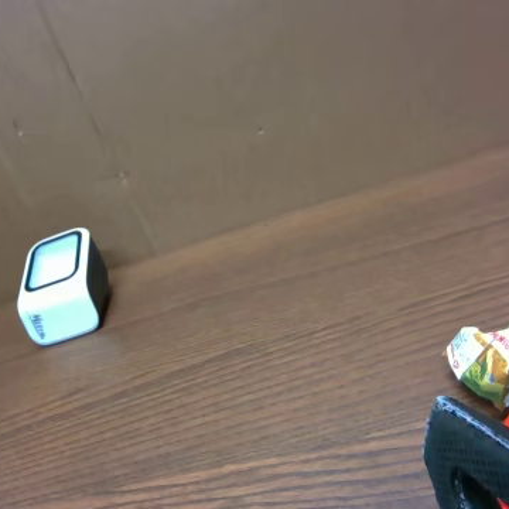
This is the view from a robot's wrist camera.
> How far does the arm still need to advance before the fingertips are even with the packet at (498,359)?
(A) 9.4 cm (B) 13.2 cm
B
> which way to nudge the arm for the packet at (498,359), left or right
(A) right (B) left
A
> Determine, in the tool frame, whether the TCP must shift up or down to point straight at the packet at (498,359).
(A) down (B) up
A
